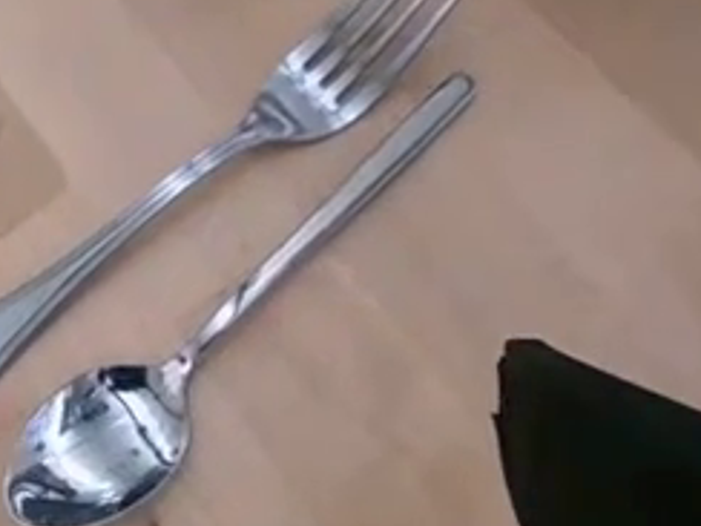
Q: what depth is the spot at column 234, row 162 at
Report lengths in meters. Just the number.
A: 0.260
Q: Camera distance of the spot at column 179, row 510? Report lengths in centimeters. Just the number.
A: 23.0
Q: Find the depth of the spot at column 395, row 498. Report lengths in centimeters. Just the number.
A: 23.5
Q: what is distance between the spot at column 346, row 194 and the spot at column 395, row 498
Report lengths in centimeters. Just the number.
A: 7.9
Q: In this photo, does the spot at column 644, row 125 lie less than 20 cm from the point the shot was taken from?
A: No.
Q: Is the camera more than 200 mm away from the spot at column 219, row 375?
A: Yes.
